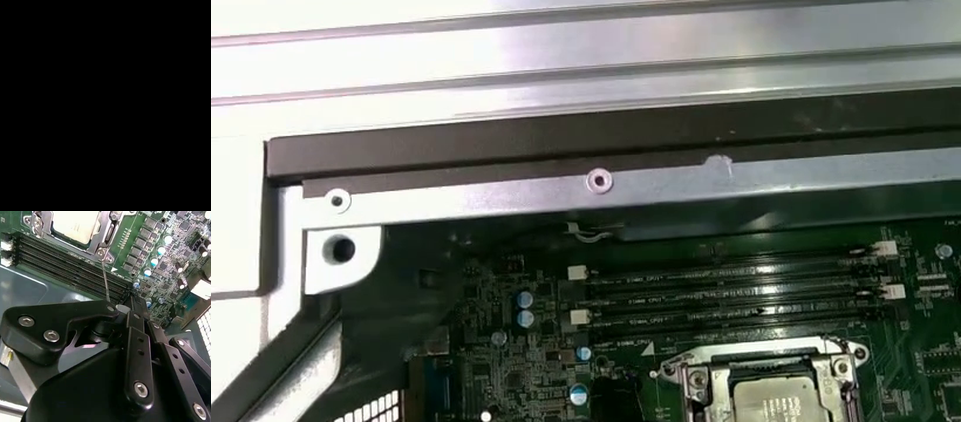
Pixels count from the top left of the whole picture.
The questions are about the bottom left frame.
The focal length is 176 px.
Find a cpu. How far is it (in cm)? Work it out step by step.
Pixel: (71, 226)
Opposite edges: (53, 226), (93, 226)
Span in the image = 93 - 53 = 40 px
Real span ~ 4.2 cm
Depth = focal length * real span / span in the image = 176 * 4.2 / 40 = 18.5 cm
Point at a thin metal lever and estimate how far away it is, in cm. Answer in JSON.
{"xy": [105, 276], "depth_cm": 21.4}
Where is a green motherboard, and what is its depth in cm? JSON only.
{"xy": [167, 267], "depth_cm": 20.3}
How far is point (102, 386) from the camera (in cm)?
6.8
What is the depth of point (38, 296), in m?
0.208
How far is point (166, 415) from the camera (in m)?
0.067
